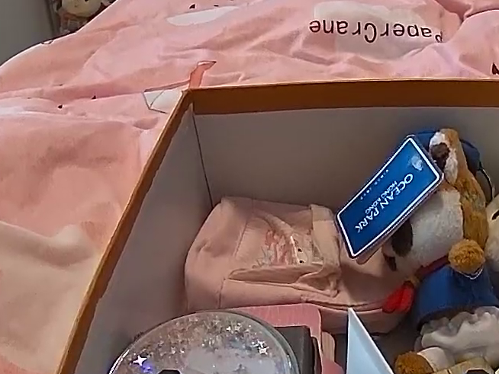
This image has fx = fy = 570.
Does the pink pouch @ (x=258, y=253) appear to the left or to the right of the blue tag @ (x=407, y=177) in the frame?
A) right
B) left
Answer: B)
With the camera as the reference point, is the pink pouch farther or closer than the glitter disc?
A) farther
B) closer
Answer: A)
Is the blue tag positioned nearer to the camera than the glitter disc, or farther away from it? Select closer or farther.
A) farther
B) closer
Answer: A)
